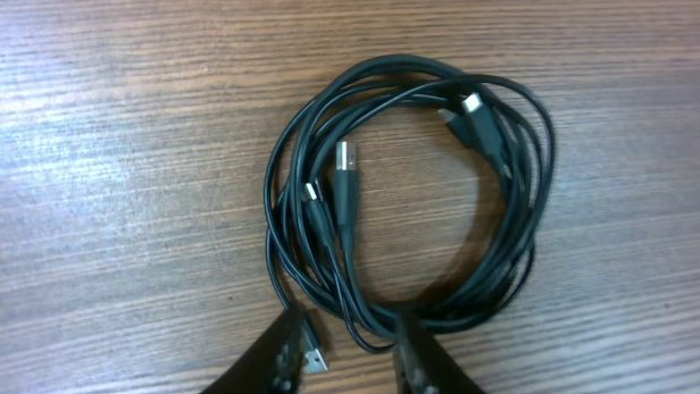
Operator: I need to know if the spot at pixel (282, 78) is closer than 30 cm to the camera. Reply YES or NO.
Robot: YES
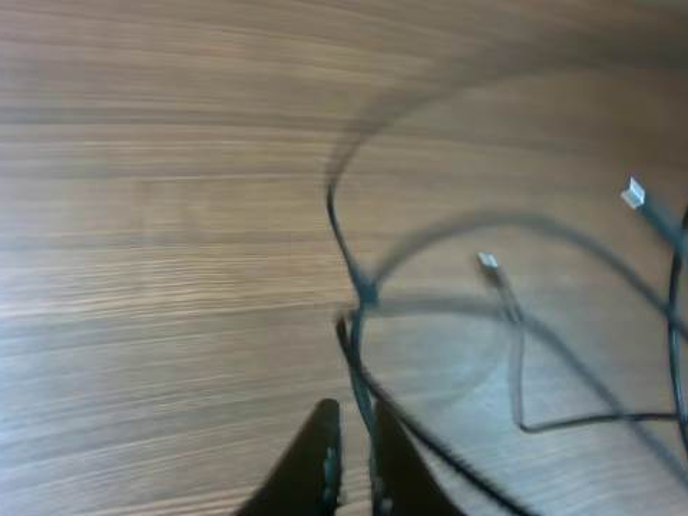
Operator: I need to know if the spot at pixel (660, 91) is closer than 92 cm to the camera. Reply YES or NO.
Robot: YES
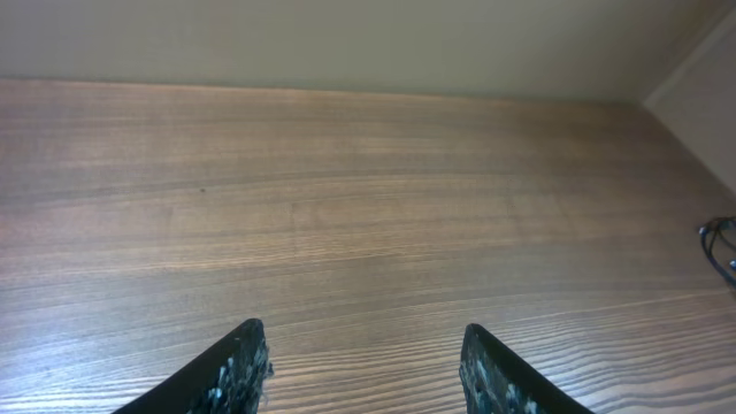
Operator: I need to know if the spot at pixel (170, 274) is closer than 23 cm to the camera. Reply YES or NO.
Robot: NO
